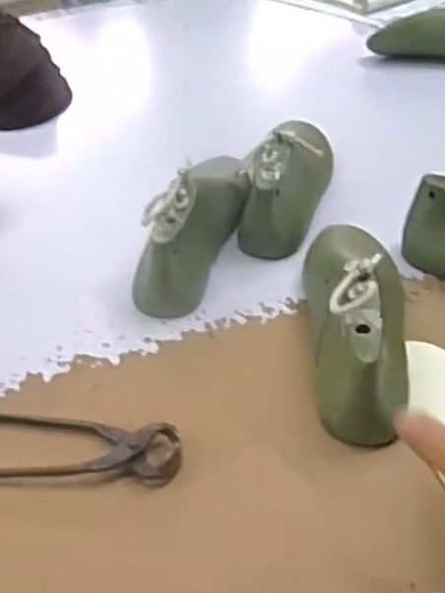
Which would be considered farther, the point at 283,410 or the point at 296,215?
the point at 296,215

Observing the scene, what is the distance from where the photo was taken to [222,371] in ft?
1.97

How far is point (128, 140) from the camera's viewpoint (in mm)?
1012

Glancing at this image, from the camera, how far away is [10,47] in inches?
38.72

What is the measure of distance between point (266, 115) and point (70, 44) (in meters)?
0.37

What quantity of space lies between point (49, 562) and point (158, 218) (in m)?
0.29

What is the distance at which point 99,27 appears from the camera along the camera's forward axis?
1267mm

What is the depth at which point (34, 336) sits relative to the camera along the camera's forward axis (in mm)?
634

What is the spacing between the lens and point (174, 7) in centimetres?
134.1

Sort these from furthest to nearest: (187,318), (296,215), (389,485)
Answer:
1. (296,215)
2. (187,318)
3. (389,485)

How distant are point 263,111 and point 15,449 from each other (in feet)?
2.34

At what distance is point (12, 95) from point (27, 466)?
0.60 m

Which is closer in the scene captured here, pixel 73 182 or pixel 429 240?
pixel 429 240

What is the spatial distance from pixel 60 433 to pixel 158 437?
0.240ft

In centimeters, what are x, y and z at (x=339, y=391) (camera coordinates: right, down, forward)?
(8.0, 6.5, 52.9)

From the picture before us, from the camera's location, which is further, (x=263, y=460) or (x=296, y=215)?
(x=296, y=215)

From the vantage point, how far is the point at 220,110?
3.629ft

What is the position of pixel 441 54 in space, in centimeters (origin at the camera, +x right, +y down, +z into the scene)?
(30.9, -34.3, 106.6)

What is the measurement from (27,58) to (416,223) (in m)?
0.59

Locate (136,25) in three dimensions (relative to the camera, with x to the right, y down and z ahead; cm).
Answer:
(-15.0, -47.2, 128.8)

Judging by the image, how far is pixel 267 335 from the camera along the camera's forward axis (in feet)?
2.07

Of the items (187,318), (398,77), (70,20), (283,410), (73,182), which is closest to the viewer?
(283,410)

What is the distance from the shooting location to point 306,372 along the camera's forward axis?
23.30 inches
